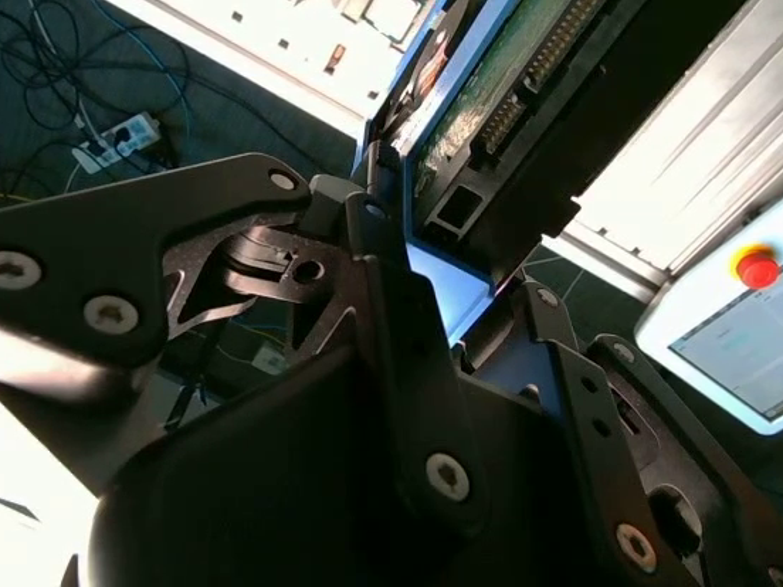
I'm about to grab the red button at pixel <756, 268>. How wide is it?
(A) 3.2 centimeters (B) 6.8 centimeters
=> (A) 3.2 centimeters
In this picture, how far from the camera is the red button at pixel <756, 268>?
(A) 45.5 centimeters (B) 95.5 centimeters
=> (A) 45.5 centimeters
